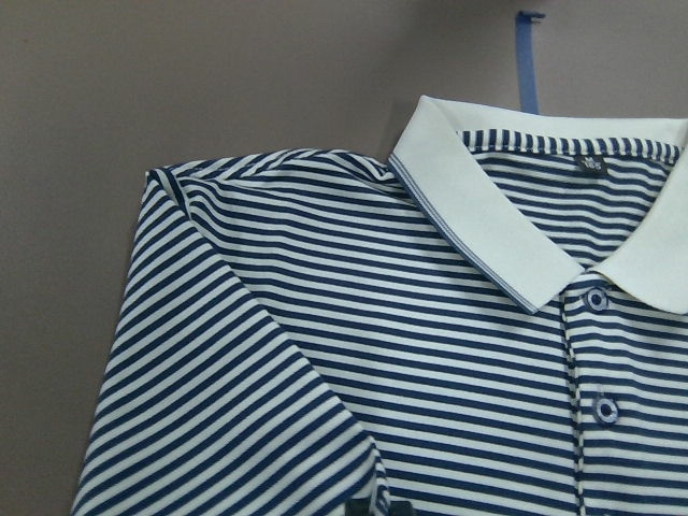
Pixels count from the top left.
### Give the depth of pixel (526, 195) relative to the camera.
0.251 m

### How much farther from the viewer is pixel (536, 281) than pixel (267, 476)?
0.046 m

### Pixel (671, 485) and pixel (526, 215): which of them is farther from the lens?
Pixel (526, 215)

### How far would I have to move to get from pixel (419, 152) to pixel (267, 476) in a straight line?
0.156 m

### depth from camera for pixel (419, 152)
0.239 m

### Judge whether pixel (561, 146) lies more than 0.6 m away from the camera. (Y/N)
N

